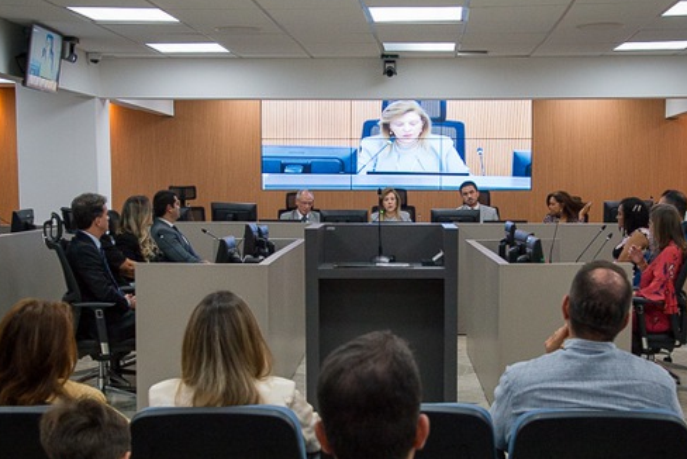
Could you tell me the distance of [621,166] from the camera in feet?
42.7

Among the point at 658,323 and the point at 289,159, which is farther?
the point at 289,159

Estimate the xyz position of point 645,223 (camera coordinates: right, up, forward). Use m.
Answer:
(2.24, 0.05, 6.73)

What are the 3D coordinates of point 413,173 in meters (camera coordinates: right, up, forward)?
(0.97, 0.77, 12.75)

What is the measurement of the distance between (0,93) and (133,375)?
331 inches

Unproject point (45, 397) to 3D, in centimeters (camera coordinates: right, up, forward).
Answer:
(-82, -46, 255)

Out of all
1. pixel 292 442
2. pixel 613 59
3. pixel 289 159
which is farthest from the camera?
pixel 289 159

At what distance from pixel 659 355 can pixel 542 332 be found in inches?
101

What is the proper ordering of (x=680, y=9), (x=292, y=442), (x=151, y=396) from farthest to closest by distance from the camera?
(x=680, y=9)
(x=151, y=396)
(x=292, y=442)

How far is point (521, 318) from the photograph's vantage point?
16.1 ft

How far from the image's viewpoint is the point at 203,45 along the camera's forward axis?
9179 mm

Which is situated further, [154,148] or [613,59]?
[154,148]

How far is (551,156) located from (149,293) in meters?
9.21

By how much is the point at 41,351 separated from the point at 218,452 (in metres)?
0.61

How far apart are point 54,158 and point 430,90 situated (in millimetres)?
4052

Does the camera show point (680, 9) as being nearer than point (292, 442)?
No

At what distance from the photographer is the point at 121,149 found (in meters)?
13.5

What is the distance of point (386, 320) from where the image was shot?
18.6 ft

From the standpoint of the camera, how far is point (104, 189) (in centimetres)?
992

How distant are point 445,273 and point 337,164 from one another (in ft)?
26.6

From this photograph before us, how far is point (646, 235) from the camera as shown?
6157mm

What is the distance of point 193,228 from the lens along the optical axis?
8753 millimetres

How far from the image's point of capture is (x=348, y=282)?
5655mm
